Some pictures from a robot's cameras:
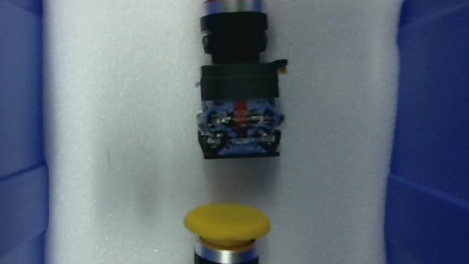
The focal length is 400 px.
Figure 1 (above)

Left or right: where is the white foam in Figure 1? left
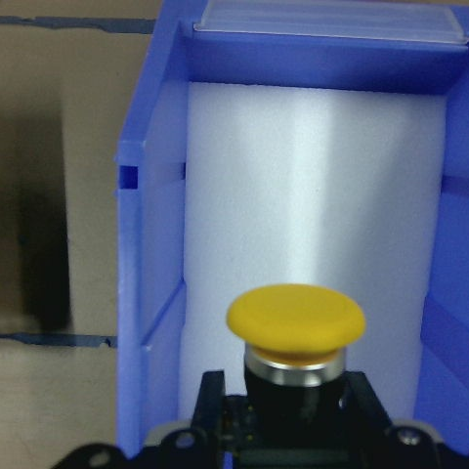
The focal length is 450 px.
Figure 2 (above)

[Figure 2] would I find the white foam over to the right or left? right
